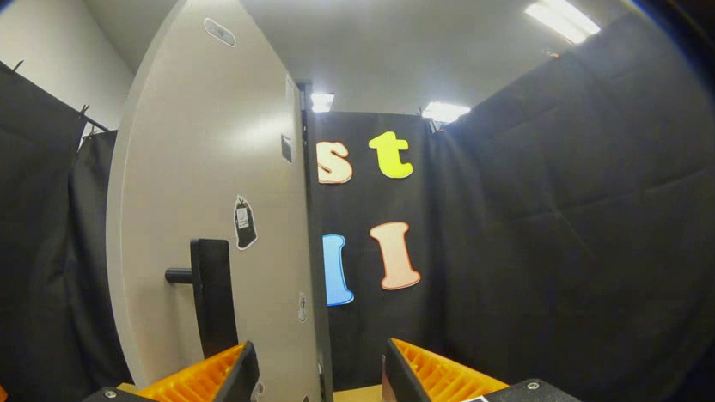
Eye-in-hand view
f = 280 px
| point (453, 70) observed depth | 2.3 m. |
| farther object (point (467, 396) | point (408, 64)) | Point (408, 64). |
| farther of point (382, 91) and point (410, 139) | Point (382, 91). |
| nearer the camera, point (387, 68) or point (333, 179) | Point (333, 179). |
